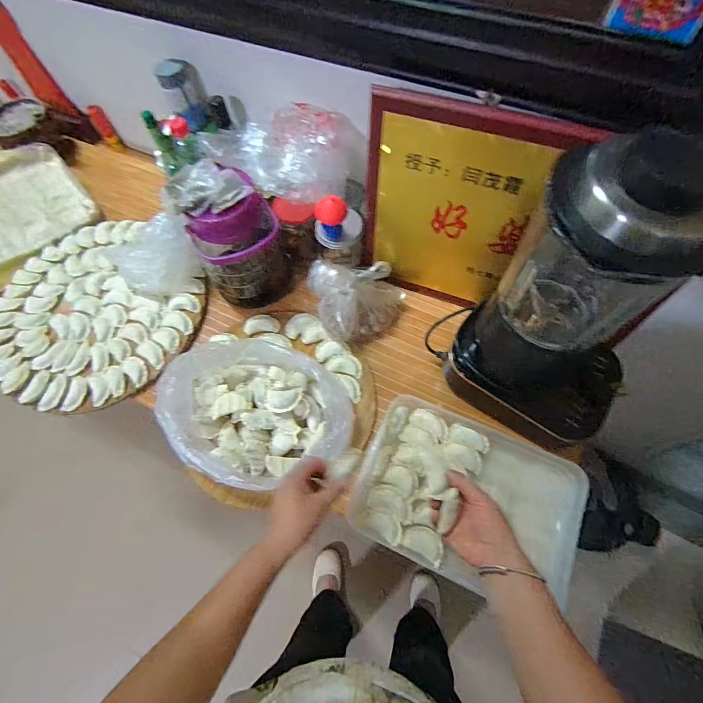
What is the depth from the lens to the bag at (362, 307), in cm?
68.9
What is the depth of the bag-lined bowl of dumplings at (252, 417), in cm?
61.4
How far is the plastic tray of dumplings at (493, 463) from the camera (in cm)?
55.9
